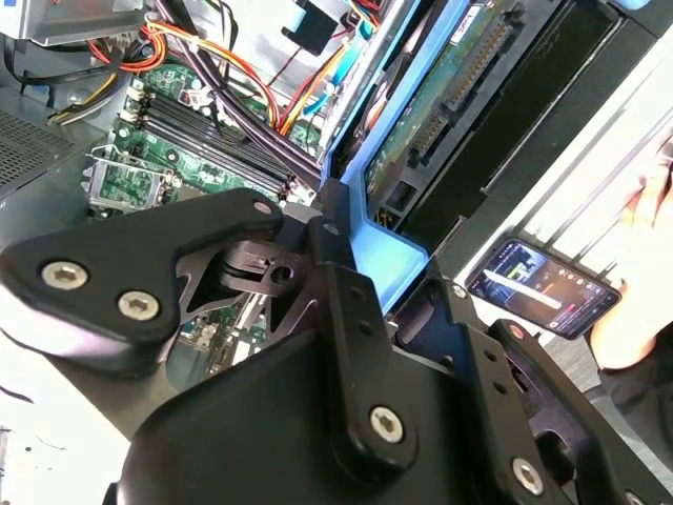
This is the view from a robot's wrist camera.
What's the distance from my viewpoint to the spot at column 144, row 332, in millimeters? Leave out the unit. 64
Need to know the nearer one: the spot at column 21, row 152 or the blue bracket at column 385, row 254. blue bracket at column 385, row 254
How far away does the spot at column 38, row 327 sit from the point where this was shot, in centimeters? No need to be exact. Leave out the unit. 6
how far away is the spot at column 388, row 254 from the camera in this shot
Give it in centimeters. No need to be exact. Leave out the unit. 13
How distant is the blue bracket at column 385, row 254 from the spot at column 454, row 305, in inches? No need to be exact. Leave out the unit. 1
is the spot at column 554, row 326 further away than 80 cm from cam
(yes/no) no
